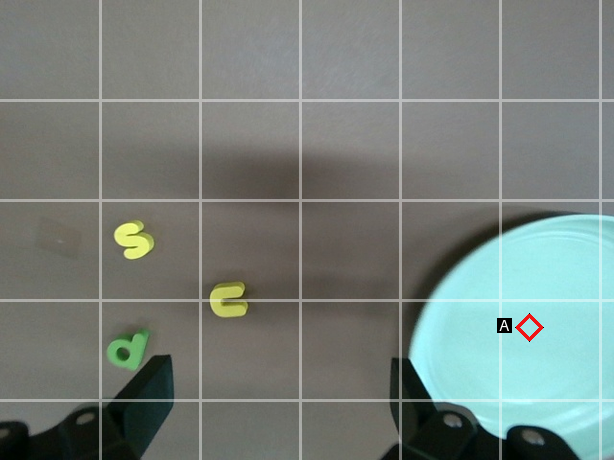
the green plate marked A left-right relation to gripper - right
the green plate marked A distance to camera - 26.7 centimetres
